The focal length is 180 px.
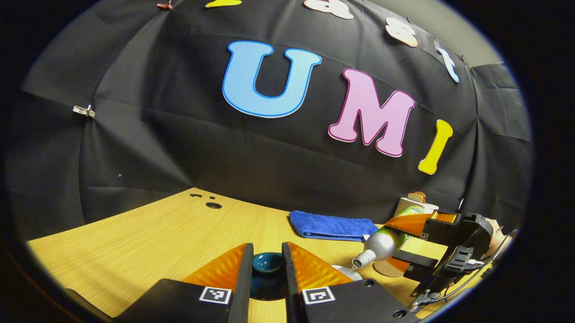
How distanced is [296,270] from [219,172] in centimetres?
56.0

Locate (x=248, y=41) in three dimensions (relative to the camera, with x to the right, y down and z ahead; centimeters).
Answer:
(-12.5, -50.5, 49.8)

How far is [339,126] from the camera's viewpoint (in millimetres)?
586

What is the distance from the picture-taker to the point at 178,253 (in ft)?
0.706

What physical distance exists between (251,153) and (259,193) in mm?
164

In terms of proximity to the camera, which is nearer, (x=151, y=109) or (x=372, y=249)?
(x=372, y=249)

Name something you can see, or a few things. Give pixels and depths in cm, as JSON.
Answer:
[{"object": "blue towel", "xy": [330, 225], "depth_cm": 50.3}, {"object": "teacup lid", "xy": [267, 263], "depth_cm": 11.3}]

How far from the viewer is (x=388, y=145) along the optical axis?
603 millimetres

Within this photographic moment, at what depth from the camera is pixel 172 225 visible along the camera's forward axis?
0.297 m

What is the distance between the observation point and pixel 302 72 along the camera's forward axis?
54.5 centimetres

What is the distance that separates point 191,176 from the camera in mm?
592

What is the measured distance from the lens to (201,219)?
1.258 ft

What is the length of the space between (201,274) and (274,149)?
0.526m

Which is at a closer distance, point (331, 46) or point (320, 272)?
point (320, 272)

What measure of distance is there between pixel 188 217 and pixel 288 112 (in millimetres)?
466

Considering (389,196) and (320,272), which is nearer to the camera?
(320,272)

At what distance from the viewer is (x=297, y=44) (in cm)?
52.7

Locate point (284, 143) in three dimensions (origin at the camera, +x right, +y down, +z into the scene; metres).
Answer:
(-0.009, -0.068, 0.586)
